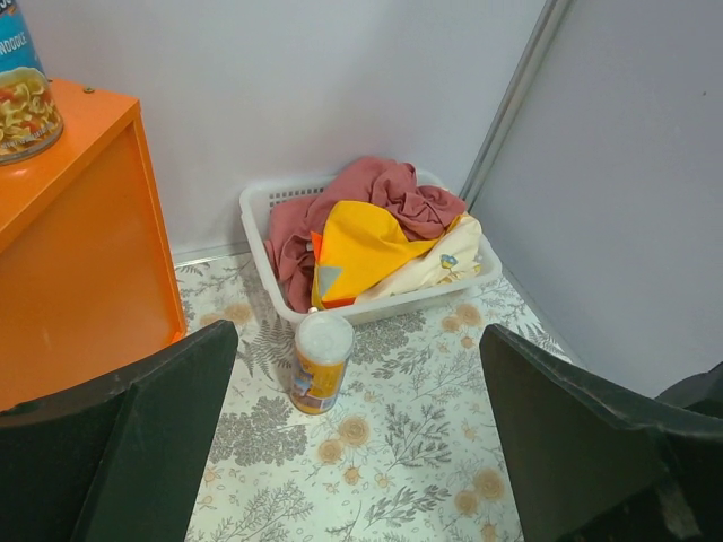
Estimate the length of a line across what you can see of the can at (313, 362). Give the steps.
Actual span ≈ 5.6 cm
Opposite edges: (295, 361), (346, 365)
Span in pixels = √((346 − 295)² + (365 − 361)²) = 51 px
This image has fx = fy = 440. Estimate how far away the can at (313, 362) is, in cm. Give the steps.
Distance from the camera = focal length × actual span / span in pixels = 440 × 5.6 / 51 = 48.3 cm
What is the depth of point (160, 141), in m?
0.557
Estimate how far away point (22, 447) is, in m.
0.059
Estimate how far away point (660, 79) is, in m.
0.557
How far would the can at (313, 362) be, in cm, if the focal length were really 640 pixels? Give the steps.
Distance from the camera = focal length × actual span / span in pixels = 640 × 5.6 / 51 = 70.3 cm
